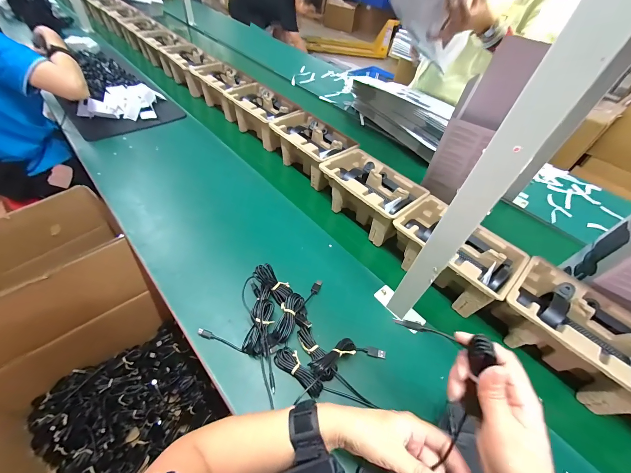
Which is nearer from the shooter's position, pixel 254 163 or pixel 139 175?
pixel 139 175

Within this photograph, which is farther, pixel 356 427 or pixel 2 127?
pixel 2 127

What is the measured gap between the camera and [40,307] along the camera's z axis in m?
0.594

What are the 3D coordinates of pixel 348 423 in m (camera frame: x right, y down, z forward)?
(0.037, 0.214, 0.308)

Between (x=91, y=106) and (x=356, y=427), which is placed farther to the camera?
(x=91, y=106)

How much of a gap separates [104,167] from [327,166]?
56.5 cm

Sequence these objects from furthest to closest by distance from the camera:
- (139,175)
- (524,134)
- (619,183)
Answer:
1. (619,183)
2. (139,175)
3. (524,134)

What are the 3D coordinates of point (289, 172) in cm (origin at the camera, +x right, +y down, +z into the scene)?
(-7.8, -19.2, 81.4)

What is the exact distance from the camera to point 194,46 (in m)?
1.023

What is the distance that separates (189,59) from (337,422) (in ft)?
4.042

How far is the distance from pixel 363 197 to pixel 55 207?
2.975 ft

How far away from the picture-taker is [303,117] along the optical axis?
78.7cm

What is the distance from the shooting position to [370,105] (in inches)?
38.18

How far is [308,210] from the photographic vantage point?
0.789m

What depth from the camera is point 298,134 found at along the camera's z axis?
0.707 meters

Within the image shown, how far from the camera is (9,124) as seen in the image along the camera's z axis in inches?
30.36

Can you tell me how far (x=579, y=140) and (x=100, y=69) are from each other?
6.596ft

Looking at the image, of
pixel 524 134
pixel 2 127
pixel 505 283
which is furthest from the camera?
pixel 2 127

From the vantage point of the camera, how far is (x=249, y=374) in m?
0.421

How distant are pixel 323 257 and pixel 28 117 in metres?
0.983

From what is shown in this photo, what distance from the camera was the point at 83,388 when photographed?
0.692 m

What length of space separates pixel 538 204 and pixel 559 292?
0.402m

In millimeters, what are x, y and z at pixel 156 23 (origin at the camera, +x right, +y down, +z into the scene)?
(-700, -936, 1188)
